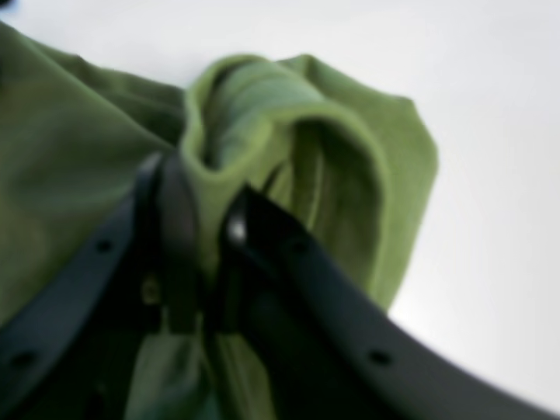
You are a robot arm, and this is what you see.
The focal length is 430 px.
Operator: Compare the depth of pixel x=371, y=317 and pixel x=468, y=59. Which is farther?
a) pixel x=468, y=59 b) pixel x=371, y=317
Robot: a) pixel x=468, y=59
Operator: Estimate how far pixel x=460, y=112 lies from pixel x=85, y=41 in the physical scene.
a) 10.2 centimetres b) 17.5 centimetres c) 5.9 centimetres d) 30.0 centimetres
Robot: b) 17.5 centimetres
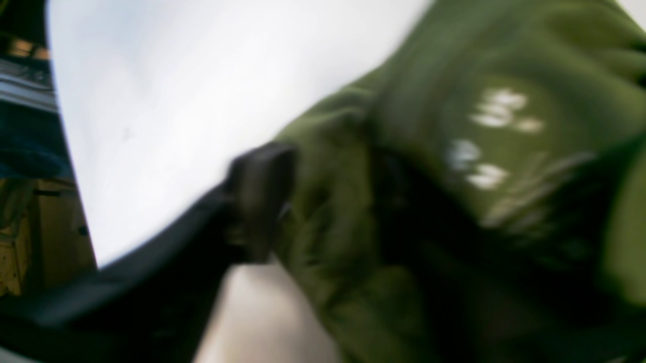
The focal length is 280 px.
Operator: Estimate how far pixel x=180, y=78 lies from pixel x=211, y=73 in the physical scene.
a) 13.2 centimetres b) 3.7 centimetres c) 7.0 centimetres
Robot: b) 3.7 centimetres
